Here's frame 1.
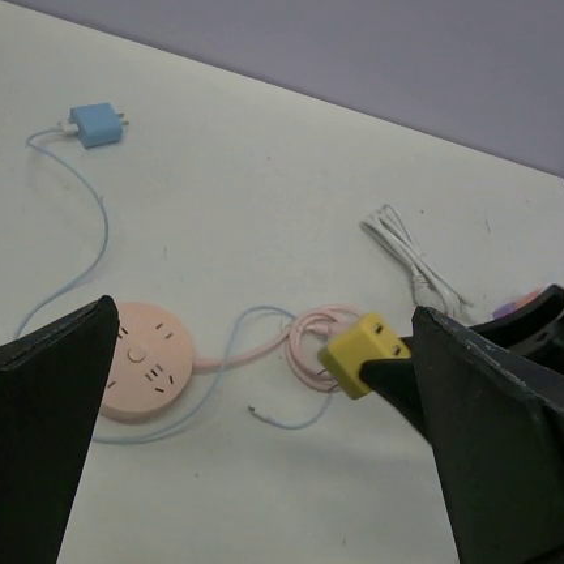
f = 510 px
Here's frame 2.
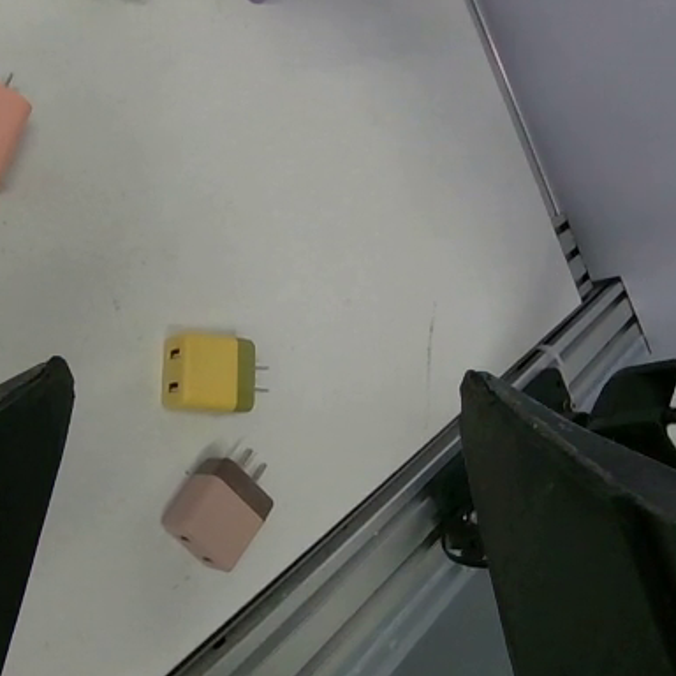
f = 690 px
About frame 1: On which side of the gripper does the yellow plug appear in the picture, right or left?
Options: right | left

right

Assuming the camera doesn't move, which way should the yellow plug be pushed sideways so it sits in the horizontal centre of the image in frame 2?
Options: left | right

right

